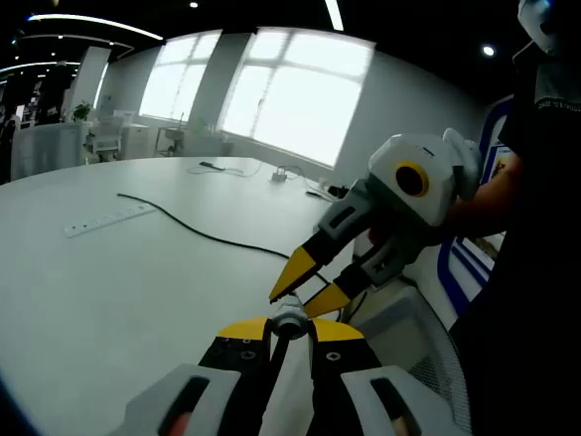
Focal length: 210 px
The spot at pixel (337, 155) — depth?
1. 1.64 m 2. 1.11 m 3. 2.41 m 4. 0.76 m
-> 3
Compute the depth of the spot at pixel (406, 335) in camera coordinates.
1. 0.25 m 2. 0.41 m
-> 1
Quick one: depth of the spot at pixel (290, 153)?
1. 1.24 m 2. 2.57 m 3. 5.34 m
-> 2
